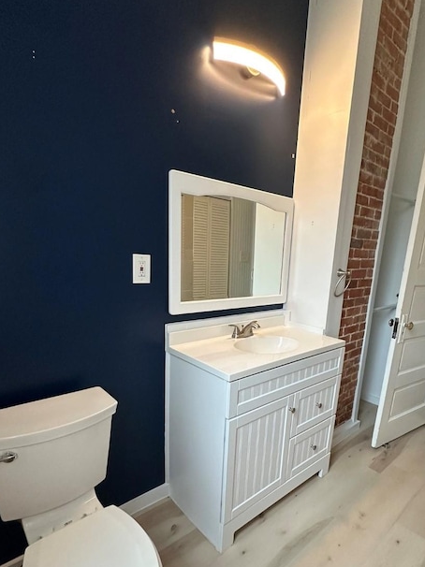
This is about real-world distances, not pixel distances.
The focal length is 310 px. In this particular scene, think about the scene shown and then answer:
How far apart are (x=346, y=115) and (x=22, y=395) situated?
6.67ft

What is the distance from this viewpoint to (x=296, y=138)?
6.61 feet

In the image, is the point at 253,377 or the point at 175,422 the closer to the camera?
the point at 253,377

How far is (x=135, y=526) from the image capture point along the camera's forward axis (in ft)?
3.06

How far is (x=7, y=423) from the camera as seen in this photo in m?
0.96

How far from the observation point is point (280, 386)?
4.46ft

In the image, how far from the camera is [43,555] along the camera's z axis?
825 mm

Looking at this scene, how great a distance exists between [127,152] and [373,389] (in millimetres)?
2729

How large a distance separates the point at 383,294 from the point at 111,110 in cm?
240

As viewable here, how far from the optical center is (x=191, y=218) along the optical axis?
156cm

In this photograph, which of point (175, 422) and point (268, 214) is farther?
point (268, 214)

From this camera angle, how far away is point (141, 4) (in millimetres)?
1378

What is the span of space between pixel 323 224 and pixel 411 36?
4.41 ft

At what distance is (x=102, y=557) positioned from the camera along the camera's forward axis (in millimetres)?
824

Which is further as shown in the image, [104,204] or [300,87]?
[300,87]

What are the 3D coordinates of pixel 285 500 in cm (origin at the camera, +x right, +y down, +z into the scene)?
(41, 121, 157)

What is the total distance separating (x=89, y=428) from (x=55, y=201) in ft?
2.70

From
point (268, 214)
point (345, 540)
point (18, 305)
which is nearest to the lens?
point (18, 305)

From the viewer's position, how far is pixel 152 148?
1425 millimetres

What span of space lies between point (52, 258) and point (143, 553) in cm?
104

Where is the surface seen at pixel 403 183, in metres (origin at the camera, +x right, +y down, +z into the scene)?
(1.49, -0.75, 2.54)

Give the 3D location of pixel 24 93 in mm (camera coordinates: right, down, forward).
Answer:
(-611, -605, 1128)

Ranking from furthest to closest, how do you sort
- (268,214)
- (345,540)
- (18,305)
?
(268,214), (345,540), (18,305)
